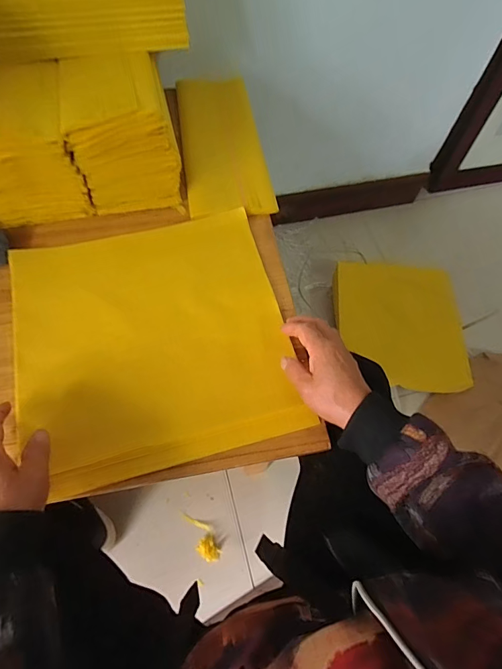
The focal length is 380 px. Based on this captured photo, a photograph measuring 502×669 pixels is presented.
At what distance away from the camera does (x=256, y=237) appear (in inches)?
21.00

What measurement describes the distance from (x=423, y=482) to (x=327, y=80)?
2.942ft

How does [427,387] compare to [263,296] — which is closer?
[263,296]

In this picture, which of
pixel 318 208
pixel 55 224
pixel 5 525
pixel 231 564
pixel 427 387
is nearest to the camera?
pixel 5 525

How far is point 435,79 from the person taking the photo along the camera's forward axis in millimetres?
858

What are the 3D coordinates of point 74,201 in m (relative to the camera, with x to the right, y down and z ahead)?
(-0.238, -0.179, 0.507)

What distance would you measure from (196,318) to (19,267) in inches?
9.37

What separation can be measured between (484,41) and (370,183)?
0.373 meters

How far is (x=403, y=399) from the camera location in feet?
2.995

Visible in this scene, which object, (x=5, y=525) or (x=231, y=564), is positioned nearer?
(x=5, y=525)

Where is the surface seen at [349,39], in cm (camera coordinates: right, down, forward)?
(21.2, -63.1, 80.6)

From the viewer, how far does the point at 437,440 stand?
1.070ft

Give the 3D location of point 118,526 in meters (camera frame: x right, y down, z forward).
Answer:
(-0.268, 0.388, 0.761)

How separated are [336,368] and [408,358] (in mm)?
668

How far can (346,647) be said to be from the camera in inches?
9.33

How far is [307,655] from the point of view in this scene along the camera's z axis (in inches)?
9.88

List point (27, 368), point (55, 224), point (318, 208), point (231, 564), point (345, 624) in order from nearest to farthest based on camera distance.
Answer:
point (345, 624), point (27, 368), point (55, 224), point (231, 564), point (318, 208)

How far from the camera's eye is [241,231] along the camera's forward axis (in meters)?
0.521

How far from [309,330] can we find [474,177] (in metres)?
1.122

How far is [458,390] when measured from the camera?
0.892 m

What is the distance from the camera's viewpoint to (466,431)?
34.28 inches

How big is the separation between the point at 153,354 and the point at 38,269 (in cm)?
18.7

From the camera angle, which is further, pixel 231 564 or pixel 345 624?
pixel 231 564
